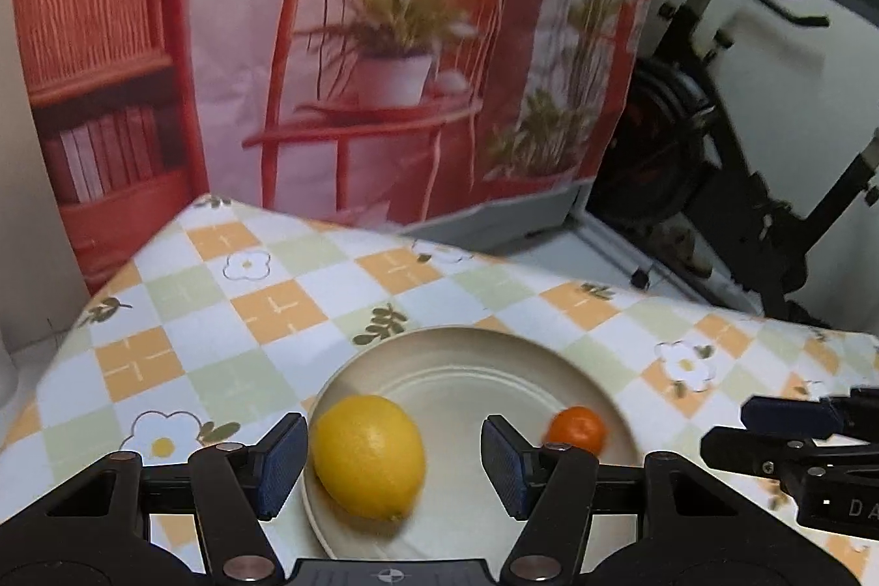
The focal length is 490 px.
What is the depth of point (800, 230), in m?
0.86
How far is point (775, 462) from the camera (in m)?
0.14
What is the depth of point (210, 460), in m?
0.10
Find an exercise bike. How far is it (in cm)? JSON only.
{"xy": [747, 182], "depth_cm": 88.5}
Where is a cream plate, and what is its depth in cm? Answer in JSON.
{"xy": [467, 355], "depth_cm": 32.1}
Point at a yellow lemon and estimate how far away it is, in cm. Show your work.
Location: (371, 457)
Opposite edges: (368, 394), (368, 521)
Size in the image = 521 - 394 = 127 px
Physical size ≈ 6.3 cm
Depth = focal length * physical size / size in the image = 490 * 6.3 / 127 = 24.3 cm
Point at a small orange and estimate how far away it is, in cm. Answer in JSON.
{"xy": [578, 428], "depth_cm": 26.7}
